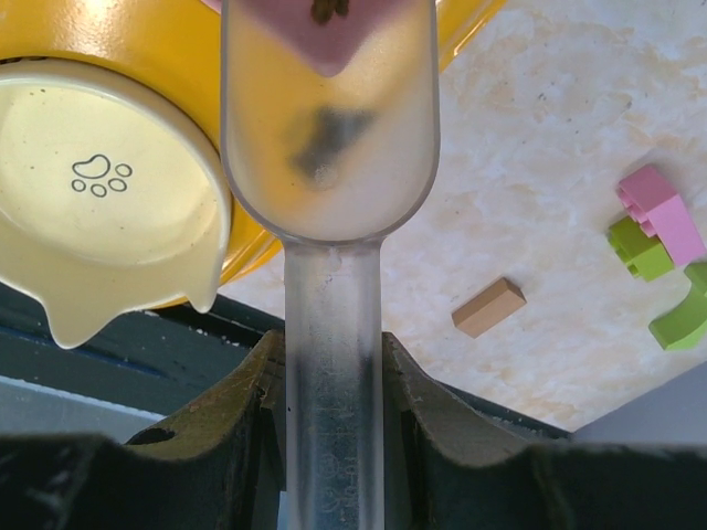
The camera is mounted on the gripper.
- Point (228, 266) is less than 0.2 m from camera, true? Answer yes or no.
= no
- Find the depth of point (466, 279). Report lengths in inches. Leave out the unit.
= 13.6
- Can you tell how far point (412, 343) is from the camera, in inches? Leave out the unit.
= 15.4
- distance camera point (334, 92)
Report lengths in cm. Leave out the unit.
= 11.2
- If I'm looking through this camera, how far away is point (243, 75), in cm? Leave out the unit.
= 11.4
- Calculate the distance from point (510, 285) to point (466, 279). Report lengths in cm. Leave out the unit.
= 3.3
